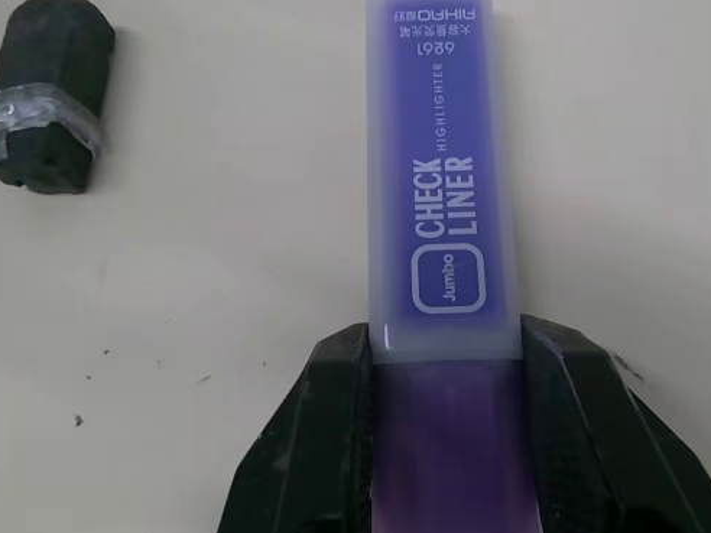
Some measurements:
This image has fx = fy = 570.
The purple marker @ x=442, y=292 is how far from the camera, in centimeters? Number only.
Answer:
8.8
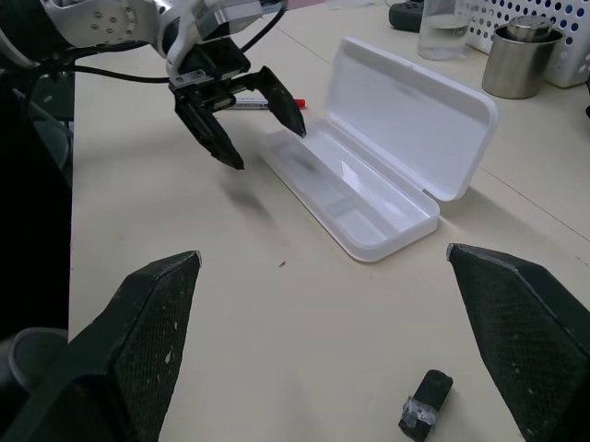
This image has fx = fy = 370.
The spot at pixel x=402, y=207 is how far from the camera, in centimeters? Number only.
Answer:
31.3
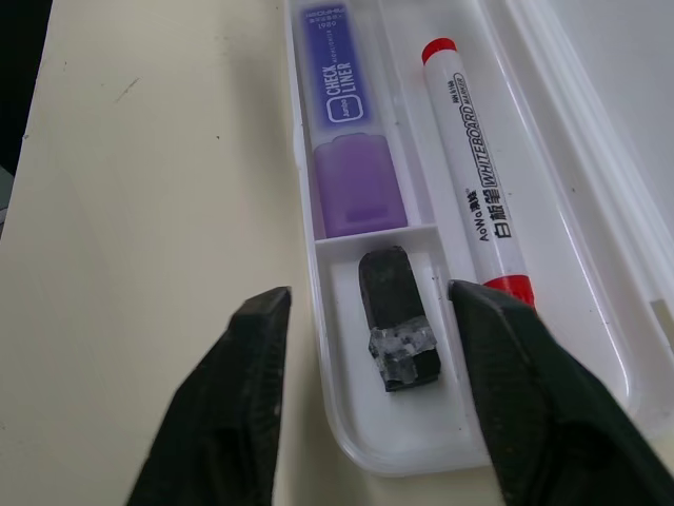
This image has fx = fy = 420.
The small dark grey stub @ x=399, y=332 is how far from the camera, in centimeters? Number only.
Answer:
11.0
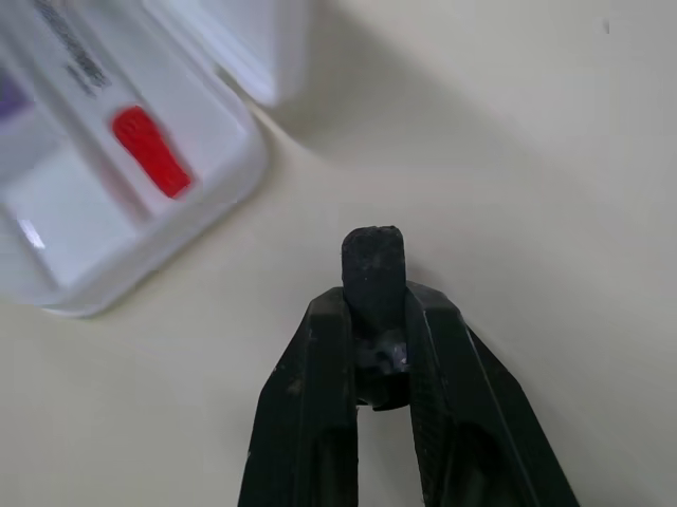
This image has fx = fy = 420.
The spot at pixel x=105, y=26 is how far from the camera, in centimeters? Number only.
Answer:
15.5
